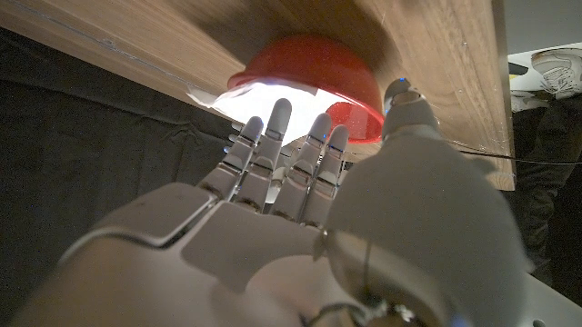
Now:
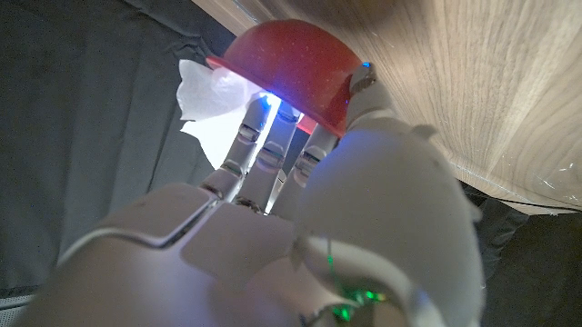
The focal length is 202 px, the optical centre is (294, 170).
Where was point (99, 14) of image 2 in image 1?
[114, 125]
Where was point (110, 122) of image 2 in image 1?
[121, 203]
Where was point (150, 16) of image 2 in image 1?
[151, 118]
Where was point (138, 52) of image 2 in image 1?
[143, 144]
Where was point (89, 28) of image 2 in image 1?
[107, 136]
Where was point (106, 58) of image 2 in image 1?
[119, 154]
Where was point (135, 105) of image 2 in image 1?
[141, 186]
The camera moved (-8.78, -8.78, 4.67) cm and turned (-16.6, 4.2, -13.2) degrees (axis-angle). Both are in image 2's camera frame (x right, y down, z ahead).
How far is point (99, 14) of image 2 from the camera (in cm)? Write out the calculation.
Match in image 1: (114, 125)
Lens distortion: small, but non-square pixels can throw off triangulation
Depth: about 40.1 cm
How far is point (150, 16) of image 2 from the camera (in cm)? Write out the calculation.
Match in image 1: (151, 118)
Lens distortion: small, but non-square pixels can throw off triangulation
Depth: about 44.4 cm
